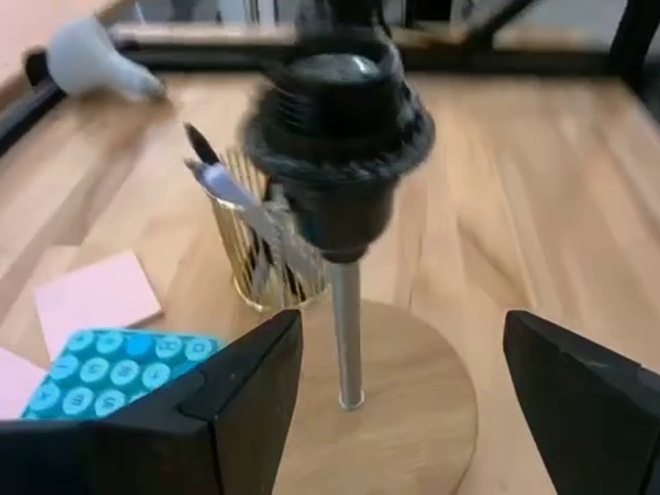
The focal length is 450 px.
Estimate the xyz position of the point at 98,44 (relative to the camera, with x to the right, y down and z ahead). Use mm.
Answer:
(-270, -238, 543)

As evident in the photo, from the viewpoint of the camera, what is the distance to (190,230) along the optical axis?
40.1 centimetres

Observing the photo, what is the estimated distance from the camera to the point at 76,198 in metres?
0.441

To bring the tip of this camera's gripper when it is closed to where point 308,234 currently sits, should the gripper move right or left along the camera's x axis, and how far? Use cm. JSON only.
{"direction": "left", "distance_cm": 2.5}

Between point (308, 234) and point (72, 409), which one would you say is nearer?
point (308, 234)

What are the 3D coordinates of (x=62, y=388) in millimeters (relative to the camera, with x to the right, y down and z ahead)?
(-157, 83, 273)

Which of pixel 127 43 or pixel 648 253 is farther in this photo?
pixel 127 43

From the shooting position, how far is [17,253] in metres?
0.392

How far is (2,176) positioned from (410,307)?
0.432m

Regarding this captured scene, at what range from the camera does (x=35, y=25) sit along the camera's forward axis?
0.751 meters

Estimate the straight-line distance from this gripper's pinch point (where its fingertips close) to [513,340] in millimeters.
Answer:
25

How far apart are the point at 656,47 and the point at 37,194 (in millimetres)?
783

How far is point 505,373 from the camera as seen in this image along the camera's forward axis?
0.285m

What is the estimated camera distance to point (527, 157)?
0.454 meters

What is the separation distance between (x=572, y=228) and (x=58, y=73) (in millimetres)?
588

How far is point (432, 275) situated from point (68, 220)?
0.328m

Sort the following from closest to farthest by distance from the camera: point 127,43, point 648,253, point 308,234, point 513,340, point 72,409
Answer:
1. point 513,340
2. point 308,234
3. point 72,409
4. point 648,253
5. point 127,43

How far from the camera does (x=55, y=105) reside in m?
0.574

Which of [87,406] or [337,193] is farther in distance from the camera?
[87,406]

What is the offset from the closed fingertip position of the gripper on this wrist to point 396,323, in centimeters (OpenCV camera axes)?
(2.3, 2.7, 16.5)

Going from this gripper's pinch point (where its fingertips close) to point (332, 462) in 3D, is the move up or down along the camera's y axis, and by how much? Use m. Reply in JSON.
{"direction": "down", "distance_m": 0.087}

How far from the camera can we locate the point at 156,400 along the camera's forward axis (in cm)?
6.5

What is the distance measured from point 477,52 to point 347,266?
541 mm

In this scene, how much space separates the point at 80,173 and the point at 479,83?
48.0cm

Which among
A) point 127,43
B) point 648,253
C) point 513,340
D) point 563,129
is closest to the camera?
point 513,340

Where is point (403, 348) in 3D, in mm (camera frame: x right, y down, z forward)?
(44, 60, 261)

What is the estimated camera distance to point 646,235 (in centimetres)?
36.5
